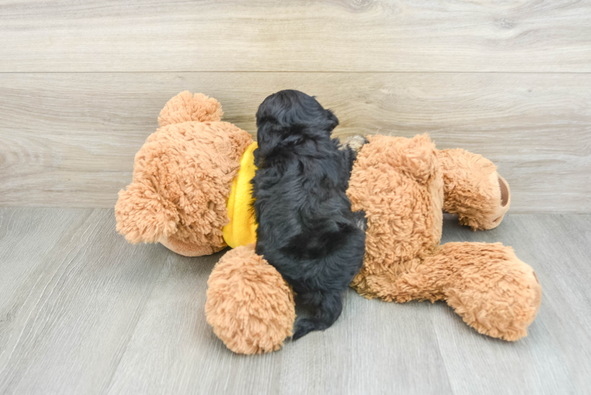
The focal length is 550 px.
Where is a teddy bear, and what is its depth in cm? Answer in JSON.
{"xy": [380, 185], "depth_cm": 60.3}
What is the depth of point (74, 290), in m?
0.666
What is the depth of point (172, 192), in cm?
60.4
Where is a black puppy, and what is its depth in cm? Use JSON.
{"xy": [306, 205], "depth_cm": 56.9}
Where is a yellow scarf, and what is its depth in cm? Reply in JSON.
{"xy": [242, 203], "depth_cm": 61.9}
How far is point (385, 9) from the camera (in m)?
0.657
